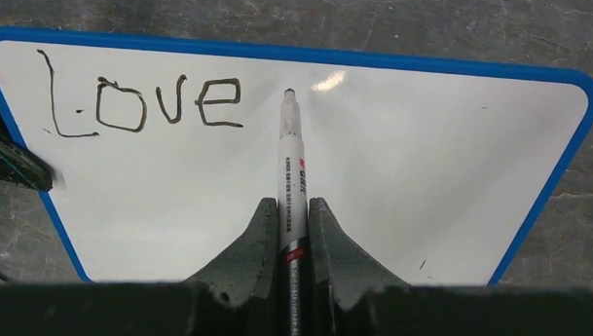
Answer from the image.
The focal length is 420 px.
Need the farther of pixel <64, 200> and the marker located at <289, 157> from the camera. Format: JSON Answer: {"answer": "pixel <64, 200>"}
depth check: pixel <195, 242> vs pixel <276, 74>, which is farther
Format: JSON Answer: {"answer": "pixel <195, 242>"}
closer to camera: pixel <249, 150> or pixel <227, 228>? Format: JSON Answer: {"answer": "pixel <249, 150>"}
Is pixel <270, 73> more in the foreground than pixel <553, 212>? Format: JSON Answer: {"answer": true}
